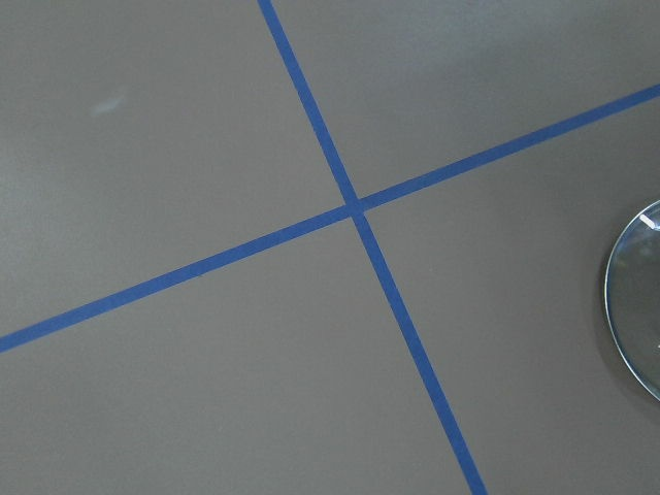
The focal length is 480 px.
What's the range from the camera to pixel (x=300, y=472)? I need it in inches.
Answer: 12.9 inches
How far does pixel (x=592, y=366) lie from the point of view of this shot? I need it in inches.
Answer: 13.9 inches
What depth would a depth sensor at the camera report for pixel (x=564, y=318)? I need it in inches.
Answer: 14.1 inches
